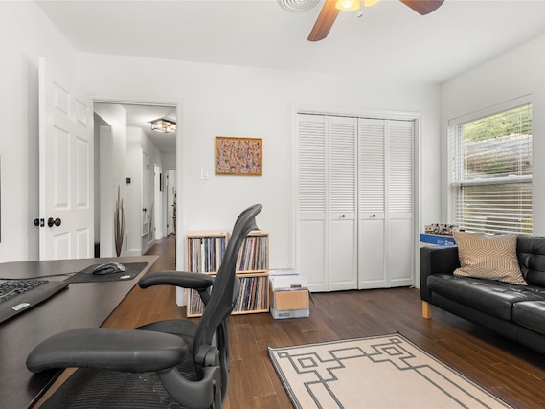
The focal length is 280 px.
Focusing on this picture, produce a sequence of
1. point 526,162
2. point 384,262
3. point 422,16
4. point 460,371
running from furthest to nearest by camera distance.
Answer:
1. point 384,262
2. point 526,162
3. point 422,16
4. point 460,371

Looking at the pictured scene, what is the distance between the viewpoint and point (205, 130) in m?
2.96

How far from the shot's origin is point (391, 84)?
3.51m

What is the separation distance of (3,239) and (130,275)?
111 cm

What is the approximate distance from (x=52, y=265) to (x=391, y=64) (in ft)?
11.3

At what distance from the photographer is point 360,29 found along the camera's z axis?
2.42 m

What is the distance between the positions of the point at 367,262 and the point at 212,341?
304 centimetres

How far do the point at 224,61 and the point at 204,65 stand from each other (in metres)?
0.22

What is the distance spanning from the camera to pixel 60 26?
7.50ft

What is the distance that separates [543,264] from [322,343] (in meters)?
1.85

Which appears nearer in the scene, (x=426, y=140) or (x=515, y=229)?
(x=515, y=229)

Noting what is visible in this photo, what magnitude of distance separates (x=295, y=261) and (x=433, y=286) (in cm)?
134

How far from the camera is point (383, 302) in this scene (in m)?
3.09

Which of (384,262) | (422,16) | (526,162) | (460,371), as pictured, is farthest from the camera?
(384,262)

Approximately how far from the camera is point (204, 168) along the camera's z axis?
2965 mm

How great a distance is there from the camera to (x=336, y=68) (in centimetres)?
317

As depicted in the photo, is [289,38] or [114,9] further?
[289,38]

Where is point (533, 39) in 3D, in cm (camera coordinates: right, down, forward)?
(237, -149, 266)

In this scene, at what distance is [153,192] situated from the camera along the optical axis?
7.17m

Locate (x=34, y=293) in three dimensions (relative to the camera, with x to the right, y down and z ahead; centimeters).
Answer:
(-82, 31, 93)

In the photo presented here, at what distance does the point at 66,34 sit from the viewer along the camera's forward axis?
94.3 inches

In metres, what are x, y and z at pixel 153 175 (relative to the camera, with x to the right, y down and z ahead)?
(-3.11, -0.75, 7.21)

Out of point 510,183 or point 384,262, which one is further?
point 384,262
